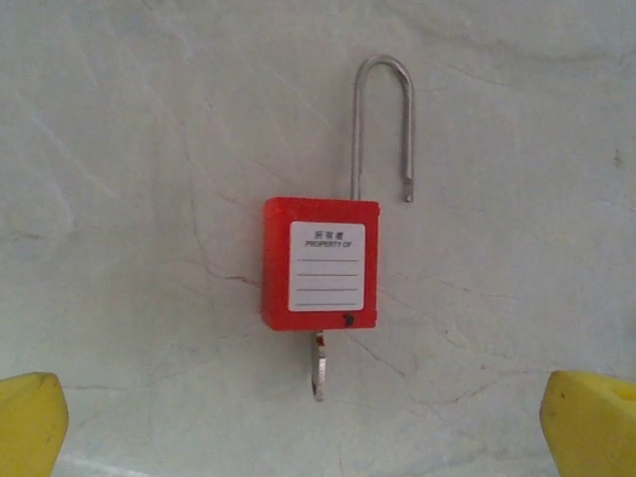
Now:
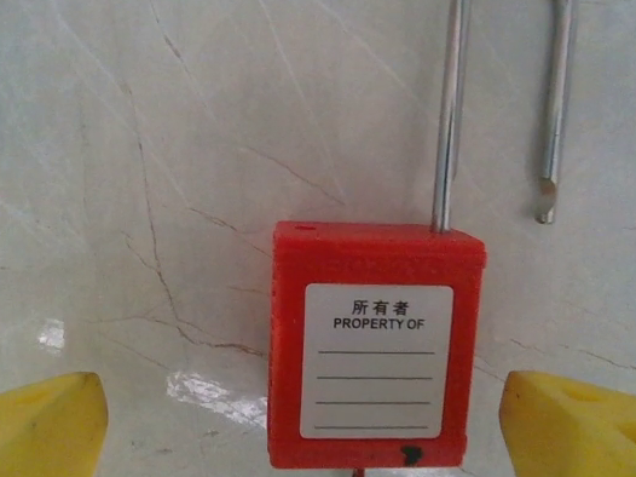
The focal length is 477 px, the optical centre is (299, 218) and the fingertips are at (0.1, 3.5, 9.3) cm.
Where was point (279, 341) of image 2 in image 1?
[277, 254]
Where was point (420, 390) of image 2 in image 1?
[351, 282]
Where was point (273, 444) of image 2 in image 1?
[273, 316]
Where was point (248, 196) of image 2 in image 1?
[248, 186]
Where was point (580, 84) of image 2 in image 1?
[420, 129]
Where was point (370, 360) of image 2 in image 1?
[325, 265]
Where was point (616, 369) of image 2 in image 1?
[455, 290]
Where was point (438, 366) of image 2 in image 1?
[359, 268]
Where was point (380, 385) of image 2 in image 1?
[330, 279]
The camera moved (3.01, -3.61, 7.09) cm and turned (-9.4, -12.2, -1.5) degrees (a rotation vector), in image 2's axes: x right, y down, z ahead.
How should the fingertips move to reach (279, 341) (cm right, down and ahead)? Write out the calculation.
Match in image 1: (277, 254)
Lens distortion: small
With the camera's turn undone = (277, 254) rotated by (9.4, 12.2, 1.5) degrees = (380, 176)
Shift in y = 176 - 341 = -165 px
Pixels from centre = 176 - 218 = -42 px
Depth = (focal length × move down - pixels from centre × move ahead) / shift = (477 × (-3.61) - (-42) × 7.09) / (-165) = (-1721.97 - (-297.78)) / (-165) = -1424.19 / (-165) = 8.6 cm
Right of the camera = (x - centre x) × depth / focal length = (279 - 299) × 8.6 / 477 = -0.4 cm
Down from the camera = (y - centre y) × depth / focal length = (341 - 218) × 8.6 / 477 = 2.2 cm
From the fingertips = (right, down, depth) - fingertips = (-0.4, 2.2, 8.6) - (0.1, 3.5, 9.3) = (-0.5, -1.3, -0.7) cm
Between the fingers? maybe
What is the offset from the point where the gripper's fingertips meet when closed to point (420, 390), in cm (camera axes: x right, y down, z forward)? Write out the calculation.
Match in image 1: (351, 282)
Lens distortion: small
With the camera's turn undone = (351, 282) rotated by (9.4, 12.2, 1.5) degrees = (456, 207)
Shift in y = 207 - 390 = -183 px
Pixels from centre = 207 - 218 = -11 px
Depth = (focal length × move down - pixels from centre × move ahead) / shift = (477 × (-3.61) - (-11) × 7.09) / (-183) = (-1721.97 - (-77.99)) / (-183) = -1643.98 / (-183) = 9.0 cm
Right of the camera = (x - centre x) × depth / focal length = (420 - 299) × 9.0 / 477 = 2.3 cm
Down from the camera = (y - centre y) × depth / focal length = (390 - 218) × 9.0 / 477 = 3.2 cm
From the fingertips = (right, down, depth) - fingertips = (2.3, 3.2, 9.0) - (0.1, 3.5, 9.3) = (2.2, -0.3, -0.3) cm
Between the fingers? maybe
